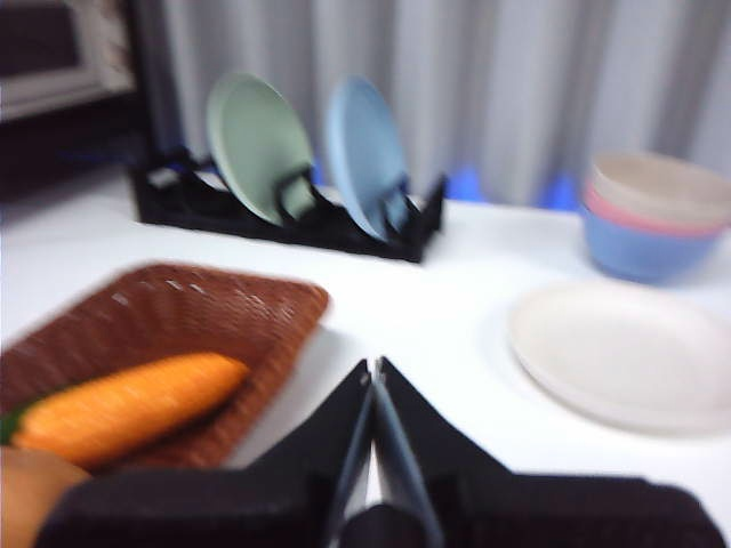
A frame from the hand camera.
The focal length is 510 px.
> Quick one: depth of the orange corn @ (129, 404)? No need to be exact.
321 millimetres.
> Farther one, the point at (620, 31) or the point at (6, 412)?
The point at (620, 31).
> the depth at the point at (458, 421)? No need to be exact.
386 millimetres.
> How much distance separates the camera from the cucumber @ (9, 426)? No need to be exact.
308 millimetres.
> Compare the depth of the point at (195, 376) and the point at (507, 224). Which is farther?
The point at (507, 224).
> How far away does the point at (483, 27) sit from the point where this was shot? No need to be exact.
707 millimetres.
> Is the point at (688, 448) nearer than 680 millimetres to the camera or not?
Yes.
> What distance separates the orange corn @ (129, 404) from the point at (483, 27)? No need to be exact.
643 millimetres.
